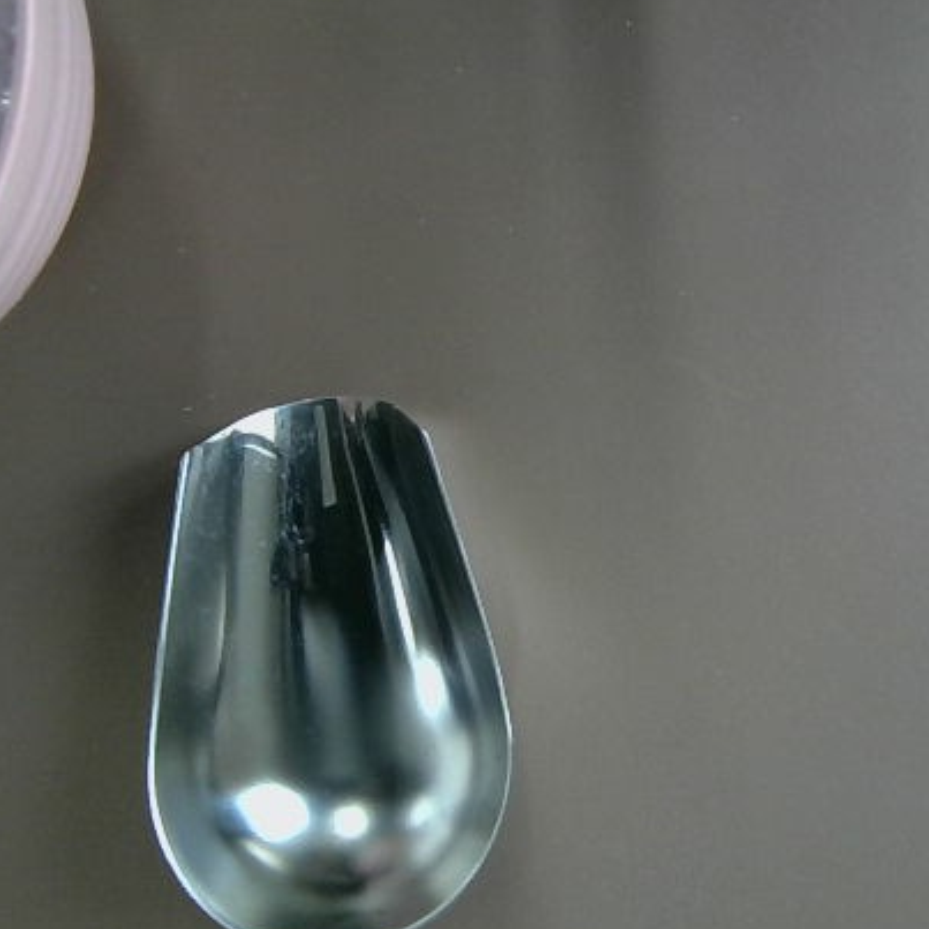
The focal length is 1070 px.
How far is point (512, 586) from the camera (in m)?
0.320
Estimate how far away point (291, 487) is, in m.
0.299
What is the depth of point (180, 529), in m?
0.294
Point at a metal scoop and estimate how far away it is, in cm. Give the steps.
Position in the image: (326, 676)
Edges: (154, 684), (508, 708)
Size in the image = sqrt((508 - 154)^2 + (708 - 684)^2) = 355 px
True size: about 9.6 cm
Depth = focal length * true size / size in the image = 1070 * 9.6 / 355 = 28.9 cm
